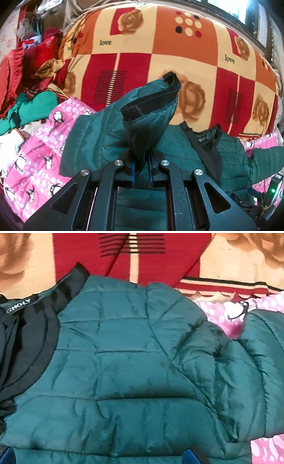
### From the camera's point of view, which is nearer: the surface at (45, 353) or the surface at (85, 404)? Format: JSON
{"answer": "surface at (85, 404)"}

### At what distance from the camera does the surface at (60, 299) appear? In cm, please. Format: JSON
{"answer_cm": 24.6}

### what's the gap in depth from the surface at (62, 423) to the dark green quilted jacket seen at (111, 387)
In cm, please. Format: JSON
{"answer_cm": 3.4}

